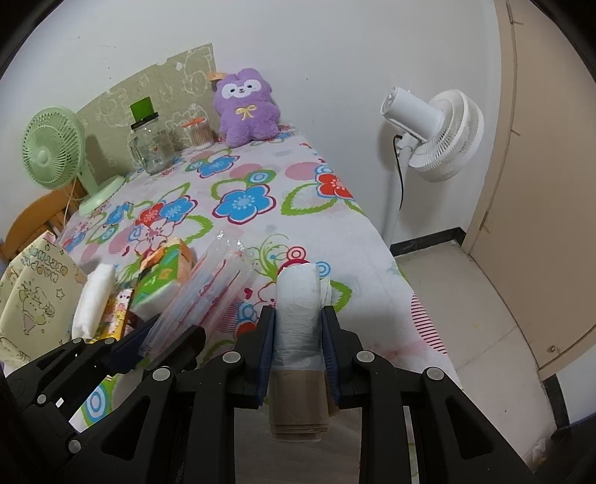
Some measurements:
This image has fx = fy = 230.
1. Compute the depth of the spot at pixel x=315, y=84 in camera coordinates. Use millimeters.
Somewhere near 526 millimeters.
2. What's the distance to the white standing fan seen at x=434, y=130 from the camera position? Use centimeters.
Looks like 46.1 centimeters.
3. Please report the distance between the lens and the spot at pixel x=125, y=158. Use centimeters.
The spot at pixel x=125, y=158 sits about 52.0 centimeters away.
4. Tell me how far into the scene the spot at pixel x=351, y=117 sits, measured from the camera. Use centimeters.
Looks like 60.9 centimeters.
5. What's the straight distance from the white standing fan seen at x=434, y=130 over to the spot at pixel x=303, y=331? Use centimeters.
Estimated: 59.3 centimeters.
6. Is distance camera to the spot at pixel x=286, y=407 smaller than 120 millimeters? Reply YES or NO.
YES
